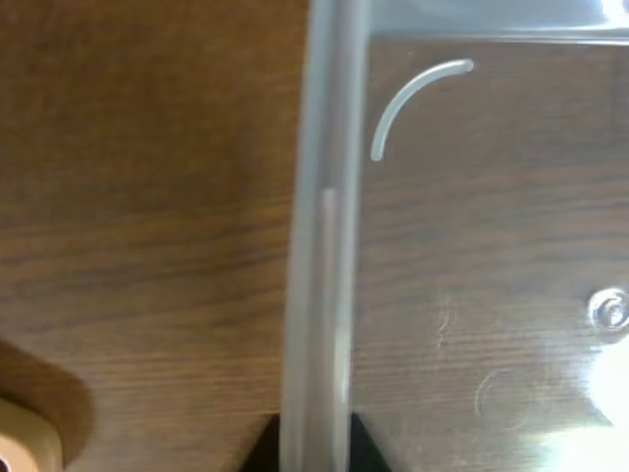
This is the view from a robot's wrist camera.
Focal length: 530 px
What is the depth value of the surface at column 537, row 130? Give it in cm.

Relative to the camera, the surface at column 537, row 130 sits at a depth of 15.3 centimetres.

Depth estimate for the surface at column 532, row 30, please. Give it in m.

Relative to the camera, the surface at column 532, row 30 sits at a depth of 0.149 metres.

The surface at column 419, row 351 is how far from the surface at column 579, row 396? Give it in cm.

The actual distance between the surface at column 579, row 396 and the surface at column 419, row 351 is close to 5.5 centimetres.

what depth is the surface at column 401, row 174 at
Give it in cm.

Looking through the camera, the surface at column 401, row 174 is about 15.3 centimetres away.

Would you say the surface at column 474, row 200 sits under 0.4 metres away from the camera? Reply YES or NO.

YES.

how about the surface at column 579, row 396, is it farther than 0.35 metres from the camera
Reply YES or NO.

NO.

